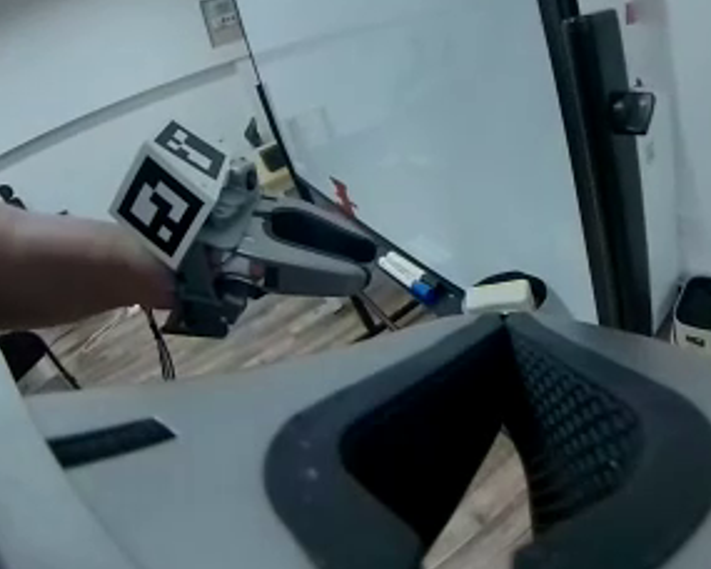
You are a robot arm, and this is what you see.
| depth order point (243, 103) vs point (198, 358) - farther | point (243, 103) |
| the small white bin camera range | 87.9 cm |
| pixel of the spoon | no spoon visible |
